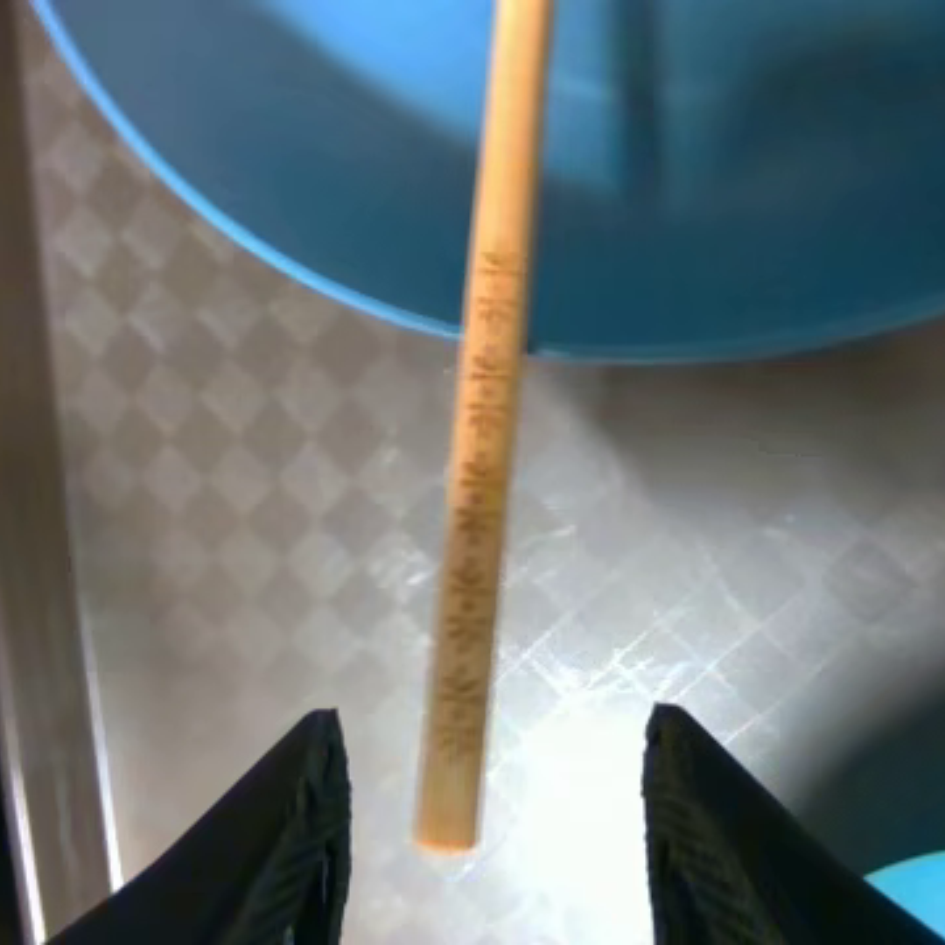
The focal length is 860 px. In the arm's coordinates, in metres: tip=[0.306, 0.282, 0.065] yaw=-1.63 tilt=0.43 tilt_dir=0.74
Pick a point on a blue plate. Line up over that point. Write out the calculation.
Blue plate: pixel (833, 161)
Going straight down, the gripper lands at: (487, 763)
Gap right in the image ≈ 0.036 m
Gap up in the image ≈ 0.077 m
Image right, in the arm's axes = (cos(yaw), sin(yaw)) = (cos(-1.63), sin(-1.63)) = (-0.059, -0.998)
Image up, in the arm's axes = (-sin(yaw), cos(yaw)) = (0.998, -0.059)
Move = gap right × image right + gap up × image up = 0.036 × (-0.059, -0.998) + 0.077 × (0.998, -0.059) = (0.075, -0.040) m
Goal = tip + move = (0.306, 0.282) + (0.075, -0.040) = (0.381, 0.242) m
Distance to move = √(0.075² + (-0.040)²) = 0.085 m
Lined up before the move (within 0.02 m)? 0.085 ≥ 0.02, so no
